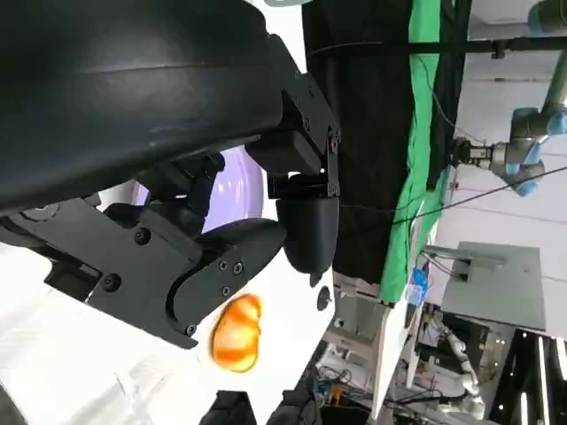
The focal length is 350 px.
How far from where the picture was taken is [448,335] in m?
2.110

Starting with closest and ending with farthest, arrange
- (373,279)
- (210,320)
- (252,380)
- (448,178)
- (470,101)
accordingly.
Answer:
(210,320) → (252,380) → (373,279) → (448,178) → (470,101)

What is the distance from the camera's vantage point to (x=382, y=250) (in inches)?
41.00

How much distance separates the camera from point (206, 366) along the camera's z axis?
0.444 meters

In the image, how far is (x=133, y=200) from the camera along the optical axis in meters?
0.303

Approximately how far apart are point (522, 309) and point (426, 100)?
2.859 ft

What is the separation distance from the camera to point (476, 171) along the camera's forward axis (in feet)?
6.093

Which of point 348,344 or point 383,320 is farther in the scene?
point 348,344

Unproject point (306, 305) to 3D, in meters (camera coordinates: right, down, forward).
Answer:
(0.038, 0.183, 0.700)

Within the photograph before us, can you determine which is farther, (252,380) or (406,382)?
(406,382)

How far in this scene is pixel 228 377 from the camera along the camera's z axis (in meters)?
0.491

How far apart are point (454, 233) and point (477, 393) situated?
2.970ft

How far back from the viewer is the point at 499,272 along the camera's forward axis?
4.663ft

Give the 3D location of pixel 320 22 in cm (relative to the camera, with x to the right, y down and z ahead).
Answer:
(8.0, -48.2, 86.9)

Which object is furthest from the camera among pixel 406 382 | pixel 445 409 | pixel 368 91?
pixel 406 382

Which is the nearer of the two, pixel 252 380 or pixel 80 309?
pixel 80 309

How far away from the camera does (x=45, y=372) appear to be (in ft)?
0.880

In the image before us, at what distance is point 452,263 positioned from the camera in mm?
1616

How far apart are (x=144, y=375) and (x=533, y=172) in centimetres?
138.7

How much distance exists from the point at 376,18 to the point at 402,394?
244.1cm

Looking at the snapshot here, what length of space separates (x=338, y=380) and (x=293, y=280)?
2150mm

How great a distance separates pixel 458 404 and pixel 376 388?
103.9cm

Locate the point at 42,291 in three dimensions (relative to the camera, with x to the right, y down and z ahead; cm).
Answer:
(-18.4, 5.9, 25.8)
